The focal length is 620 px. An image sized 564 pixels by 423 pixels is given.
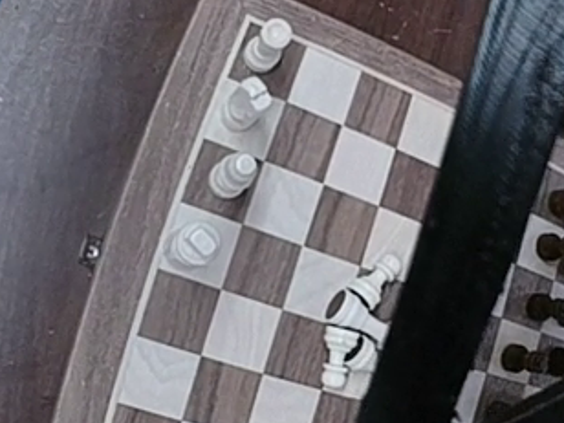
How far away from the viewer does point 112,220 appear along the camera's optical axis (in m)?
0.264

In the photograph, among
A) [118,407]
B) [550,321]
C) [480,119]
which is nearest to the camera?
[480,119]

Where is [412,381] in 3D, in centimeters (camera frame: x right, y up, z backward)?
(1.4, -1.8, -6.3)

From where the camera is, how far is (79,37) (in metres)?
0.288

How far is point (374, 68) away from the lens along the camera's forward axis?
30.3cm

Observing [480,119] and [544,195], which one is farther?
[544,195]

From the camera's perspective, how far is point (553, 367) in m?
0.315

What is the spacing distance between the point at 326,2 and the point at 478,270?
295 mm

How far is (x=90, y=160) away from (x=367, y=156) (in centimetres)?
13.2

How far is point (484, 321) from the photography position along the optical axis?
0.195ft

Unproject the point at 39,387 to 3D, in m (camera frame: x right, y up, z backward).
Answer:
(-0.115, -0.079, -0.268)

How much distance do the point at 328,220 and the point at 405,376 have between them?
0.227m

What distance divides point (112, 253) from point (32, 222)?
1.87 inches

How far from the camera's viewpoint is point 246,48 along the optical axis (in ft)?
0.919

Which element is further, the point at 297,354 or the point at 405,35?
the point at 405,35

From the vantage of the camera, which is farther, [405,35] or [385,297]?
[405,35]

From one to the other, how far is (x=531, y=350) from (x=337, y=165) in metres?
0.149

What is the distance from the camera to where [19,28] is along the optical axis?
28.0 cm

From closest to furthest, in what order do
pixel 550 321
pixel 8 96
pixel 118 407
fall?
pixel 118 407, pixel 8 96, pixel 550 321

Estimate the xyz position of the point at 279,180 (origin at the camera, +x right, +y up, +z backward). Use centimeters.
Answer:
(-0.1, 1.4, -28.5)

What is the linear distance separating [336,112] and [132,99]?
9.8cm

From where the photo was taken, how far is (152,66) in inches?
11.70

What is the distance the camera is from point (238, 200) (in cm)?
27.9
